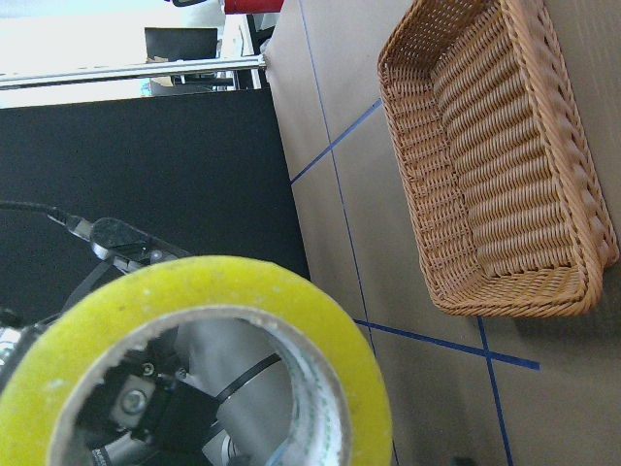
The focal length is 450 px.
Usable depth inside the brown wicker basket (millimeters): 57
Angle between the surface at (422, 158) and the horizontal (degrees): 65
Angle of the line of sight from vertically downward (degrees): 74
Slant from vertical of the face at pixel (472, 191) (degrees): 88
